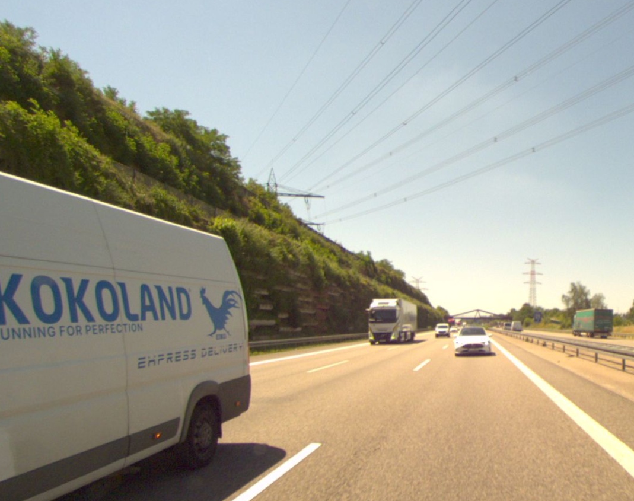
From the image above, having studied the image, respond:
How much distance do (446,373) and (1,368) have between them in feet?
49.3

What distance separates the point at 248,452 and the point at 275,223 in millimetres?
59507

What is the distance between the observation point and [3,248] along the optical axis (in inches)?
174

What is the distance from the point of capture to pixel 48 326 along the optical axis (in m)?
4.57

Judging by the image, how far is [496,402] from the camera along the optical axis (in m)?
10.3

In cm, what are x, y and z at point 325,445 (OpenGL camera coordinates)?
(16, -274, -759)

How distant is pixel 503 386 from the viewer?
13010mm

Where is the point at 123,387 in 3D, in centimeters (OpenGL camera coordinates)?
(-156, -121, -518)

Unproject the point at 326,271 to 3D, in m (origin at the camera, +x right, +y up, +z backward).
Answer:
(1.84, -2.49, -65.65)

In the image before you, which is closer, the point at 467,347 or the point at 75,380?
the point at 75,380

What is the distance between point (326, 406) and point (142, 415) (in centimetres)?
658

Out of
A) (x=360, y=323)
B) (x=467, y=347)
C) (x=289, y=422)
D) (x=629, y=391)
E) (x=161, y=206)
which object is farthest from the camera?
(x=360, y=323)

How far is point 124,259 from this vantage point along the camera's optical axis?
5.64 meters

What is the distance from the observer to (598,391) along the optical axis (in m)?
11.0

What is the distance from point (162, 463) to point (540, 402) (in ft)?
23.9

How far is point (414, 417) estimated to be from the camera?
9435 mm

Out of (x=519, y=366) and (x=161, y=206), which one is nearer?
(x=519, y=366)

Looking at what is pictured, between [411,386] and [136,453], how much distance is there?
33.0 ft

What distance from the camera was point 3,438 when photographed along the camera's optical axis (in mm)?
4040

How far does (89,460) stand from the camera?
4714mm

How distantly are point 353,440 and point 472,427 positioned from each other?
190cm

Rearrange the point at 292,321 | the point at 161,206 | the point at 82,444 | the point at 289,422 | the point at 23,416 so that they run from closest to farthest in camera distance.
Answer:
the point at 23,416 < the point at 82,444 < the point at 289,422 < the point at 161,206 < the point at 292,321

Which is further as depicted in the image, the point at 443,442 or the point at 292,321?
the point at 292,321
